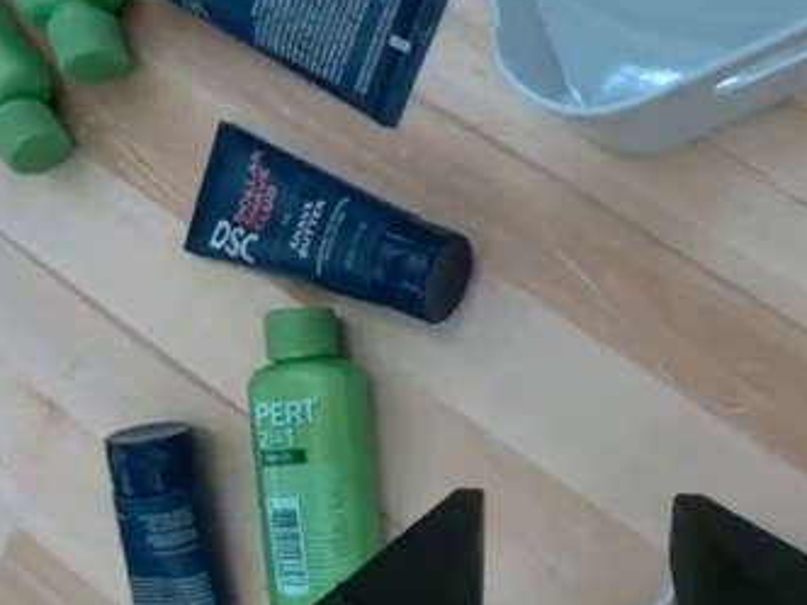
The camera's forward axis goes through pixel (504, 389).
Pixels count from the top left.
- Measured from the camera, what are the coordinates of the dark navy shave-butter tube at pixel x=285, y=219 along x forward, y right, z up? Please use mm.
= (251, -70, 56)
